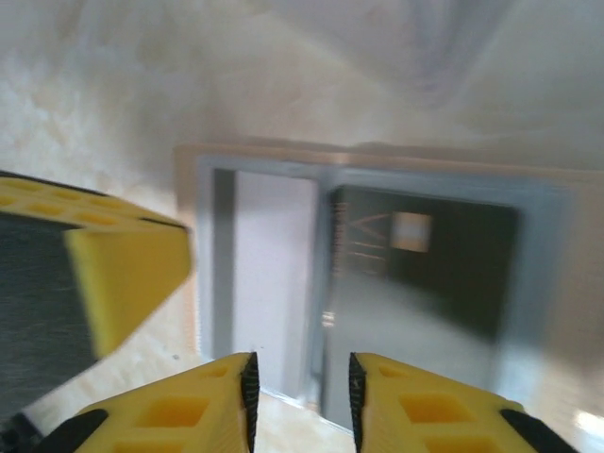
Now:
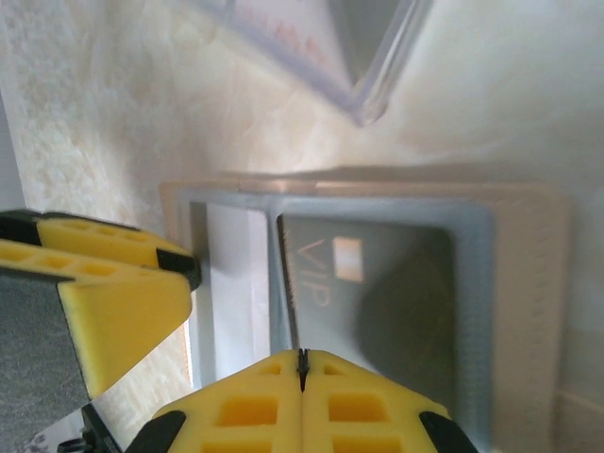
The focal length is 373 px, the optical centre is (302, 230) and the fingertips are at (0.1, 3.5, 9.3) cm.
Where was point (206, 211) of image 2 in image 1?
[235, 179]
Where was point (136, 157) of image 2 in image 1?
[133, 124]
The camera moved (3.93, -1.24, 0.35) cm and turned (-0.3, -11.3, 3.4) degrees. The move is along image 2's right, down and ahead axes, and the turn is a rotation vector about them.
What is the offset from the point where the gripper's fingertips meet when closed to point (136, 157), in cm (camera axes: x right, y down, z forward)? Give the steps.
Same point in image 1: (133, 124)
Lens distortion: small
Without the rotation = (133, 124) rotated by (0.3, 11.3, -3.4) degrees = (210, 136)
Disparity in x = 210 − 136 = 74 px
Pixels from centre = 210 − 302 = -92 px
Depth = (focal length × move right − pixels from centre × move ahead) ÷ disparity = (373 × 3.93 − (-92) × 0.35) ÷ 74 = (1465.89 − (-32.2)) ÷ 74 = 1498.09 ÷ 74 = 20.2 cm
Right of the camera = (x − centre x) × depth ÷ focal length = (136 − 302) × 20.2 ÷ 373 = -9.0 cm
Down from the camera = (y − centre y) × depth ÷ focal length = (157 − 230) × 20.2 ÷ 373 = -4.0 cm
Offset = (right, down, depth) − fingertips = (-9.0, -4.0, 20.2) − (0.1, 3.5, 9.3) = (-9.1, -7.5, 10.9) cm
Between the fingers? no
